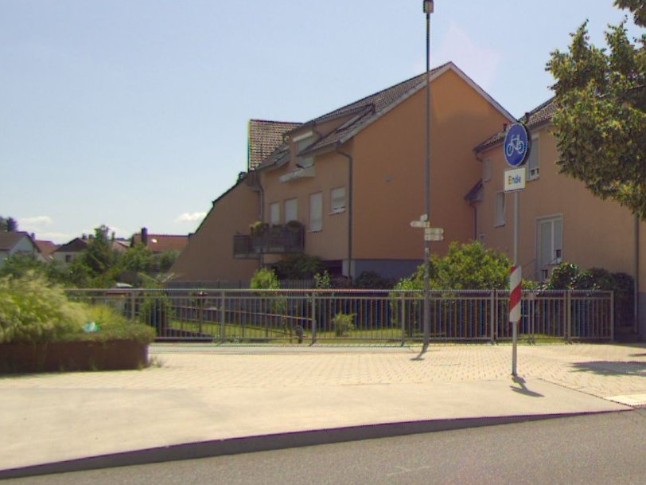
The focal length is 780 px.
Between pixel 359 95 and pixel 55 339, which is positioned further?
pixel 359 95

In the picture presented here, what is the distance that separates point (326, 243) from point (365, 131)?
4941 millimetres

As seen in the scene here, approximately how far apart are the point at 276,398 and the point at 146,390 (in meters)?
1.47

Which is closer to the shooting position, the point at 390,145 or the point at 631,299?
the point at 631,299

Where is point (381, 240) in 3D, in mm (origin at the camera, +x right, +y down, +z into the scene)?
(2376, -96, 31522)

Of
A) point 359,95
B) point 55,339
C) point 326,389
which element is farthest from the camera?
point 359,95

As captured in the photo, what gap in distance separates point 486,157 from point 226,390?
23939mm

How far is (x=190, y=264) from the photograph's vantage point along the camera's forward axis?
162ft

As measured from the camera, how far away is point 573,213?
23.5 meters

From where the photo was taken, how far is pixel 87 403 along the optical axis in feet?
27.0

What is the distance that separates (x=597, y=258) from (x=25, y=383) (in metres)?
16.9

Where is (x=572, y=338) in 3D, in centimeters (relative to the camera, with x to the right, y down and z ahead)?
(609, 226, 1848)

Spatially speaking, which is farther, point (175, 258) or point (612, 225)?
point (175, 258)

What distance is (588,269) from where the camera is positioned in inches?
787

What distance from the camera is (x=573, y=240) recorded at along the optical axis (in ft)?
76.9

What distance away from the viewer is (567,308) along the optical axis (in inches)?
812

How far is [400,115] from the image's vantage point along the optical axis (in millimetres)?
31804

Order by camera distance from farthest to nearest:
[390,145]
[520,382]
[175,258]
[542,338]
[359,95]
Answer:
1. [175,258]
2. [359,95]
3. [390,145]
4. [542,338]
5. [520,382]

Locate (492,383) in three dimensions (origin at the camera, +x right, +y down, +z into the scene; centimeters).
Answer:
(200, 161, 911)

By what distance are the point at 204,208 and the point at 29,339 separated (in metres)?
38.8

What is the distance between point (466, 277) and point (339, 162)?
12.9 meters

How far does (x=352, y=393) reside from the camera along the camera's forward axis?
8.34m

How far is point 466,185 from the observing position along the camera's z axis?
31872 mm
